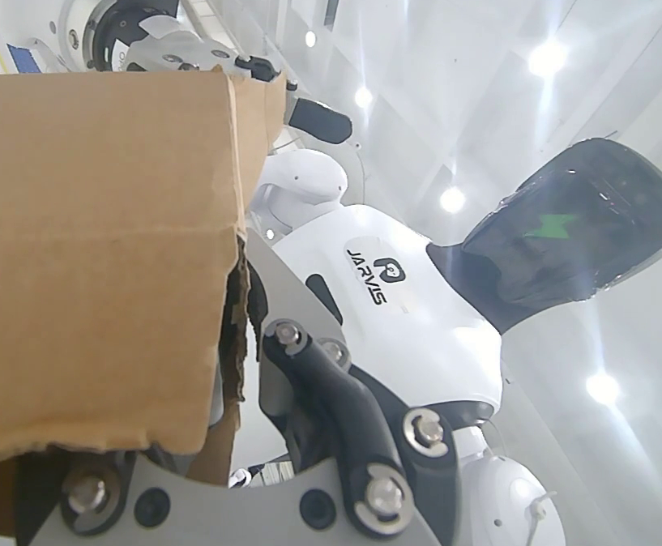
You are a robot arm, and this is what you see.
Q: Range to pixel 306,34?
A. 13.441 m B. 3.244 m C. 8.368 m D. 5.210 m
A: D
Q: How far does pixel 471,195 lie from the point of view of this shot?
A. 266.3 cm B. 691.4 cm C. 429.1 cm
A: C
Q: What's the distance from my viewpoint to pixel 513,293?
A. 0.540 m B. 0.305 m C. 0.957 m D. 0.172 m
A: A
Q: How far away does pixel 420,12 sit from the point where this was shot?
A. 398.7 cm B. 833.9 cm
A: A
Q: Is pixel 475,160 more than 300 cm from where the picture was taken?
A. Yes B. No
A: A
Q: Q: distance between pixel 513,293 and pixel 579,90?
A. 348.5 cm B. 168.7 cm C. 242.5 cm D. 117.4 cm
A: A
